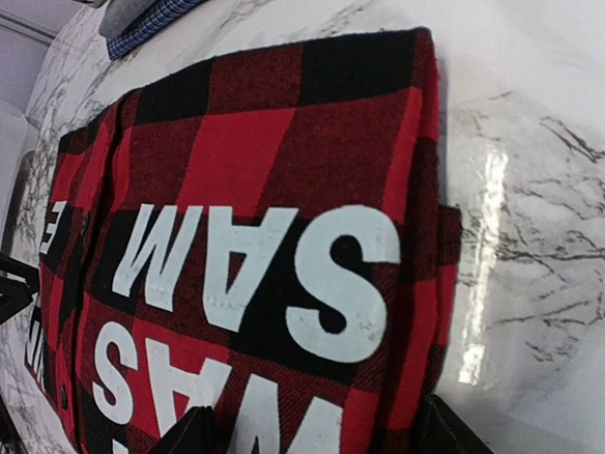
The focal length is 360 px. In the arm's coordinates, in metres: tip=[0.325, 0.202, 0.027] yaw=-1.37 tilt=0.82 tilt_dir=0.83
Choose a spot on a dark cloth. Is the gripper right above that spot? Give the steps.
Dark cloth: at (307, 309)
Spot straight below the gripper: (312, 425)
Error right in the image ≈ 0.008 m
Error up in the image ≈ 0.034 m
Image right, in the arm's axes = (cos(yaw), sin(yaw)) = (cos(-1.37), sin(-1.37)) = (0.199, -0.980)
Image up, in the arm's axes = (-sin(yaw), cos(yaw)) = (0.980, 0.199)
Move = error right × image right + error up × image up = 0.008 × (0.199, -0.980) + 0.034 × (0.980, 0.199) = (0.035, -0.001) m
Goal = tip + move = (0.325, 0.202) + (0.035, -0.001) = (0.360, 0.201) m
Distance to move = √(0.035² + (-0.001)²) = 0.035 m
Lined up (within 0.02 m)? 0.035 ≥ 0.02, so no
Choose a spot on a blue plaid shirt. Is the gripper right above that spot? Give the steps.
Blue plaid shirt: at (120, 49)
Spot straight below the gripper: (312, 425)
Error right in the image ≈ -0.187 m
Error up in the image ≈ 0.238 m
Image right, in the arm's axes = (cos(yaw), sin(yaw)) = (cos(-1.37), sin(-1.37)) = (0.199, -0.980)
Image up, in the arm's axes = (-sin(yaw), cos(yaw)) = (0.980, 0.199)
Move = error right × image right + error up × image up = -0.187 × (0.199, -0.980) + 0.238 × (0.980, 0.199) = (0.196, 0.231) m
Goal = tip + move = (0.325, 0.202) + (0.196, 0.231) = (0.521, 0.433) m
Distance to move = √(0.196² + 0.231²) = 0.303 m
Lined up (within 0.02 m)? 0.303 ≥ 0.02, so no
